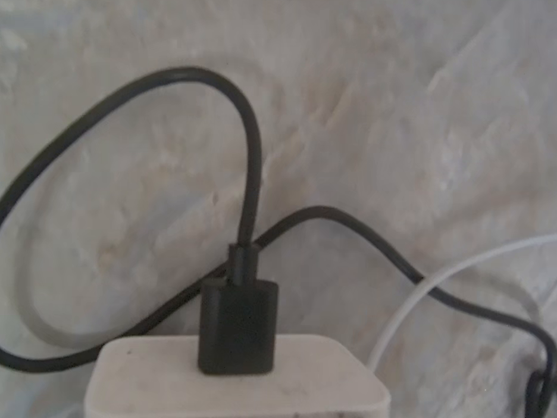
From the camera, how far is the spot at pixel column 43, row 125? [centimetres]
Approximately 8 cm.
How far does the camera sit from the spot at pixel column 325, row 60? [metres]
0.11 m, roughly.
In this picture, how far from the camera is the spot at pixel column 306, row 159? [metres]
Its depth is about 0.10 m.
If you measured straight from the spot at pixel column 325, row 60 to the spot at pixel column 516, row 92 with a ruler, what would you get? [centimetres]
I'd say 6 cm.
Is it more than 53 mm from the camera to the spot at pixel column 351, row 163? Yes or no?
Yes
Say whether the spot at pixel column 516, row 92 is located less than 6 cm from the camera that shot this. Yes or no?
No
